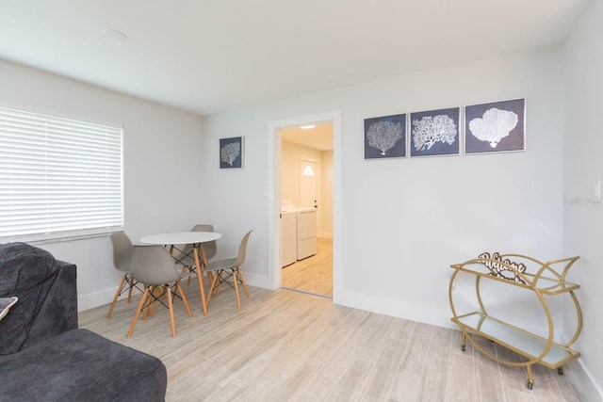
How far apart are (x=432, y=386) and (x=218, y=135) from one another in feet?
12.1

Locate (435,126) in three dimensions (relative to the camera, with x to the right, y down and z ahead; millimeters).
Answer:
(1209, -670, 2576)

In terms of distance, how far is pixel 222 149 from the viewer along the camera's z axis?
13.0ft

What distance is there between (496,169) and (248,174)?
8.89 feet

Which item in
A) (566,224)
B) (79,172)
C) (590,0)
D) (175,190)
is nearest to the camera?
(590,0)

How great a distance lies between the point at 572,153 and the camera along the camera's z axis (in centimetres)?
196

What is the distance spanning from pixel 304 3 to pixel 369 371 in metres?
2.41

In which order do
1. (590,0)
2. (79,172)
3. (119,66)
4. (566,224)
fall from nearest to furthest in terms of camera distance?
(590,0) < (566,224) < (119,66) < (79,172)

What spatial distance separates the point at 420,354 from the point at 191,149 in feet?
12.0

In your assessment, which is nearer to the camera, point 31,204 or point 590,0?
point 590,0

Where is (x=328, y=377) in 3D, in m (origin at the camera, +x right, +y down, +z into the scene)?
(0.18, 1.18, 1.90)

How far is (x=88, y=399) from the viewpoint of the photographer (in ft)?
3.55

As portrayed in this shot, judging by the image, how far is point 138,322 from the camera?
8.84 ft

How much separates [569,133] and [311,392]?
2.47 m

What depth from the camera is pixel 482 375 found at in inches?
74.9

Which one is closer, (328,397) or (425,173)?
(328,397)

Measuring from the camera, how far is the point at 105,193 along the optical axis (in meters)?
3.17

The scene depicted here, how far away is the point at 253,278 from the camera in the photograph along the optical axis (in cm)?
376

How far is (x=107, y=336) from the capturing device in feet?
8.02

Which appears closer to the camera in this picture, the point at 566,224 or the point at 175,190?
the point at 566,224

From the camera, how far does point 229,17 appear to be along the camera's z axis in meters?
1.83

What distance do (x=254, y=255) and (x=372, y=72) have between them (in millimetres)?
2543

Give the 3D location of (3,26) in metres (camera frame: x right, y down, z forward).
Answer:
(-1.99, -1.16, 1.91)
